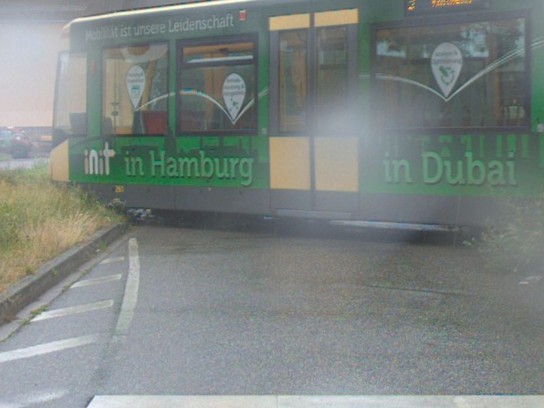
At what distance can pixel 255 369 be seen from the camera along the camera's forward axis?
7657 millimetres

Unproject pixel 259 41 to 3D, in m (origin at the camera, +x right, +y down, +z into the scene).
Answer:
(-0.17, -2.01, 16.32)

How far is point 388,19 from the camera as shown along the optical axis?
14724mm

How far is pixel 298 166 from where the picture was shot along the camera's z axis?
1590 centimetres

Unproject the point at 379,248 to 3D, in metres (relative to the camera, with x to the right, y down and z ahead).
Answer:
(1.25, 0.49, 14.69)

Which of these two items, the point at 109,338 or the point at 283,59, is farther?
the point at 283,59

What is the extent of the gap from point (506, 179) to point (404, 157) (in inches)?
57.2

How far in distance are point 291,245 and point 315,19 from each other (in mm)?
2813

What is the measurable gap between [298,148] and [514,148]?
332cm

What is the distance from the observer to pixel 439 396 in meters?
6.94

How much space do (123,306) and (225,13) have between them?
8.11 meters

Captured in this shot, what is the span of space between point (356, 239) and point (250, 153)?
2091 millimetres

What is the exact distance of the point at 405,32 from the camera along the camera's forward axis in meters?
17.5

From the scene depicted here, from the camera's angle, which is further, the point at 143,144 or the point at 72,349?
the point at 143,144

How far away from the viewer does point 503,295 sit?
34.9 ft

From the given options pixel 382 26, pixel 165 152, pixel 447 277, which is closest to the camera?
pixel 447 277

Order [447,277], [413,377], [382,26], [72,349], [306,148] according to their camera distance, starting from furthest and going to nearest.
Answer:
[306,148]
[382,26]
[447,277]
[72,349]
[413,377]

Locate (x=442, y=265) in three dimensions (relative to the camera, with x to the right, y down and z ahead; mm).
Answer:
(1686, 580, 12526)

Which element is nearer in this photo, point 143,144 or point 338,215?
point 338,215

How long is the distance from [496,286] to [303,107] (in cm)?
584

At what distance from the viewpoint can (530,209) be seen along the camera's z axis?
12152 millimetres

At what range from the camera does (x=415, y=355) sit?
27.0 ft

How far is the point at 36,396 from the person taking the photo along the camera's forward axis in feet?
28.8
